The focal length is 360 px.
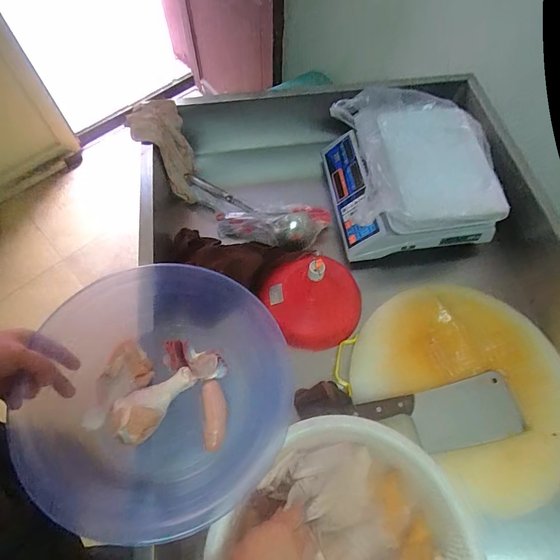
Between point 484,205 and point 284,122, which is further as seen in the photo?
point 284,122

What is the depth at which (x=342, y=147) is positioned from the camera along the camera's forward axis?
2.480ft

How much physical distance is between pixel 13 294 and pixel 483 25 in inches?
65.08

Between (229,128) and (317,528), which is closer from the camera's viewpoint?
(317,528)

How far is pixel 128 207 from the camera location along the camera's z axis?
1523 mm

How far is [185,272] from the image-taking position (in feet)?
1.656

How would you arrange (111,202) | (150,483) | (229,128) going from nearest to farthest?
1. (150,483)
2. (229,128)
3. (111,202)

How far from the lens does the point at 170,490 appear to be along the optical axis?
452mm

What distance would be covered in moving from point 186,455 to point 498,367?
539 mm

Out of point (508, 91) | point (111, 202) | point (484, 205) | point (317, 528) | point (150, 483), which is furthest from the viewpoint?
point (111, 202)

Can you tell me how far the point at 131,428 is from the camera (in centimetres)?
46.2

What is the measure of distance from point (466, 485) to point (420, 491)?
4.10 inches

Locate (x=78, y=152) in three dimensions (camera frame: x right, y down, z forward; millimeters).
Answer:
(-760, -482, 1376)

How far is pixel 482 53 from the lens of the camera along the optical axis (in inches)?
36.37

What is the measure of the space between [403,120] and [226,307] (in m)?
0.476

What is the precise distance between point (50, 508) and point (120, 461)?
11.0 cm

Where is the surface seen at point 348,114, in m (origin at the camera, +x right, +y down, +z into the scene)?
(0.133, -0.321, 0.707)

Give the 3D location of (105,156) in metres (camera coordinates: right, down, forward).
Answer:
(-0.667, -0.474, 1.393)

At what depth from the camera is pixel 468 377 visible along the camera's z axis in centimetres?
63.6

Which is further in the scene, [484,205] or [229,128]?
[229,128]

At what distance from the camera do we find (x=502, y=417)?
2.003ft

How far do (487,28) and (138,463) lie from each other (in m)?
1.145

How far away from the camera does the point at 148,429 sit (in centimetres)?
46.8
